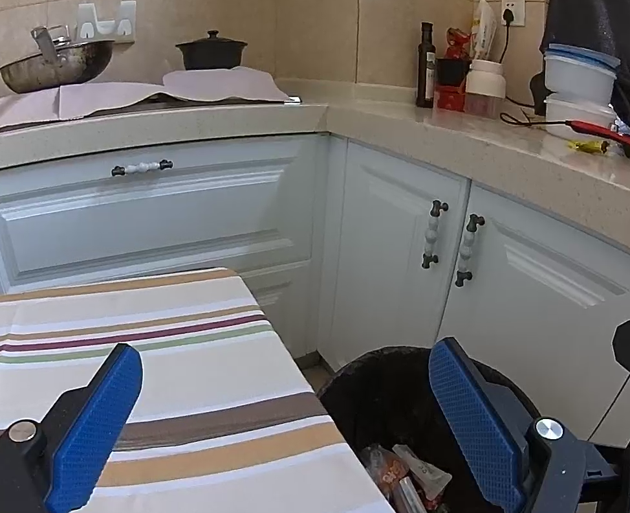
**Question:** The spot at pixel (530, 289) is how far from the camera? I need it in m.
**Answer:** The depth is 0.501 m.

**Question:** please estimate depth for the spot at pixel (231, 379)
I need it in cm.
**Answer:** The spot at pixel (231, 379) sits about 33.0 cm away.

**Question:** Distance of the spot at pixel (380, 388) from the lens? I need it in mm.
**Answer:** That's 486 mm.

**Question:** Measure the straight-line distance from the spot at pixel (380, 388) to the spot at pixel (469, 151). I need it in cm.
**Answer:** Around 34.4 cm, point to point.

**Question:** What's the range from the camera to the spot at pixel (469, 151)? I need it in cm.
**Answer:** Roughly 51.8 cm from the viewpoint.

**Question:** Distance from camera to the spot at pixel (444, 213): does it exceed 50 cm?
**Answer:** Yes

